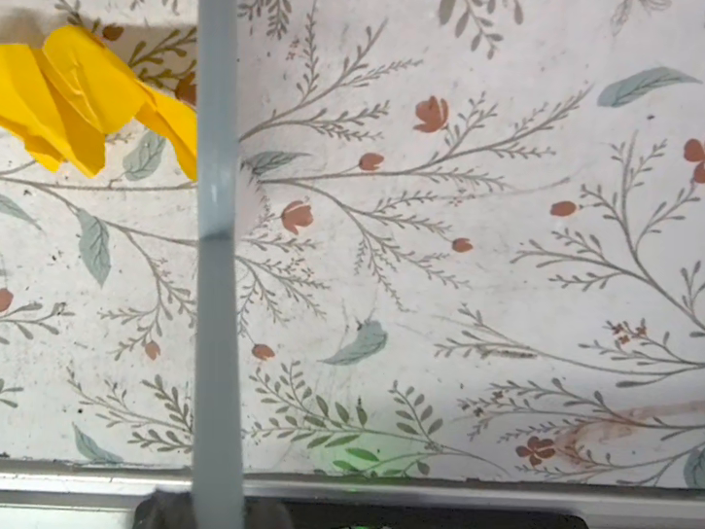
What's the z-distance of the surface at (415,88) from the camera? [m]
Depth: 0.221m.
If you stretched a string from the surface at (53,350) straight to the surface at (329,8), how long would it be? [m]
Roughly 0.163m.
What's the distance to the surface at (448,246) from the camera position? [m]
Its depth is about 0.252m.
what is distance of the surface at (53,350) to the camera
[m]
Approximately 0.249m.
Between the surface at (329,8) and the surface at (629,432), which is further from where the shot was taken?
That would be the surface at (629,432).
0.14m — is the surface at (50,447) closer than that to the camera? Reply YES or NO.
NO
